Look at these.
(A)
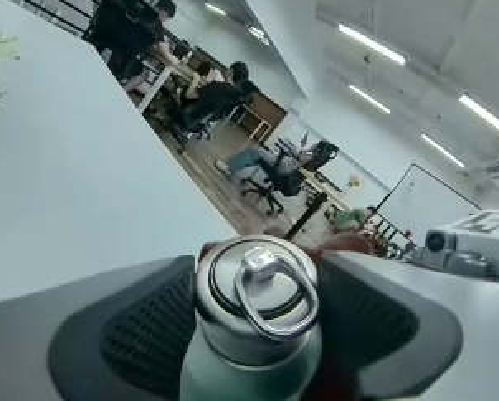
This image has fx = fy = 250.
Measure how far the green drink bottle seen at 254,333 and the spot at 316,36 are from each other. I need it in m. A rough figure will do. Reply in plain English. Roughly 6.2 metres in a straight line.
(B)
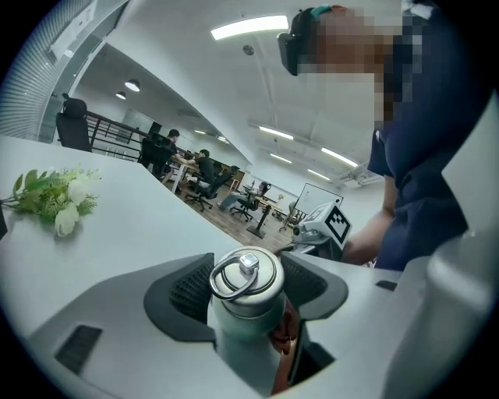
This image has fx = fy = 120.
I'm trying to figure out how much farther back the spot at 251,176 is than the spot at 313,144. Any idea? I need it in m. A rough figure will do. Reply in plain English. Looks like 1.4 metres.
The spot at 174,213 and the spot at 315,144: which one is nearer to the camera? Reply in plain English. Looks like the spot at 174,213.
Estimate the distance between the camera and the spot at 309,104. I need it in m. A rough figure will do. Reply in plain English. It's 2.7 metres away.
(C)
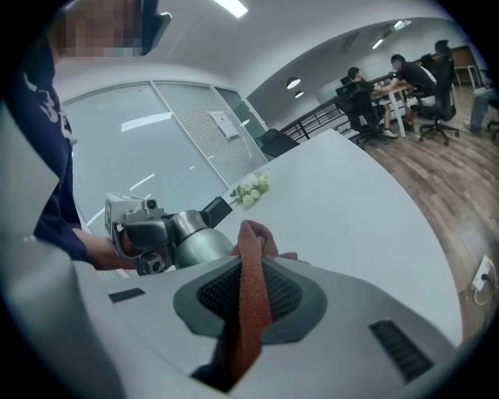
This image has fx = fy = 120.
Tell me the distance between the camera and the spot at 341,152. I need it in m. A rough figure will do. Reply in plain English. It's roughly 0.3 metres from the lens.
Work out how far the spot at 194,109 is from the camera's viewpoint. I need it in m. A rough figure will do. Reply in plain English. Around 1.2 metres.
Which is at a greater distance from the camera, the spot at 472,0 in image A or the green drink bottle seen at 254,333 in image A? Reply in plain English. The spot at 472,0 in image A, I'd say.
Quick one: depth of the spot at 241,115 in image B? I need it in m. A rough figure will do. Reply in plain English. It's roughly 4.2 metres from the lens.
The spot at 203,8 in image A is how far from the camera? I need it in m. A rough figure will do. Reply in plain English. Around 4.9 metres.
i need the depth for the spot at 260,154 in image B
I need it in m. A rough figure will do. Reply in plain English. Close to 5.5 metres.
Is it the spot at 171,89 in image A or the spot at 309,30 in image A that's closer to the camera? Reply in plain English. The spot at 171,89 in image A is closest.
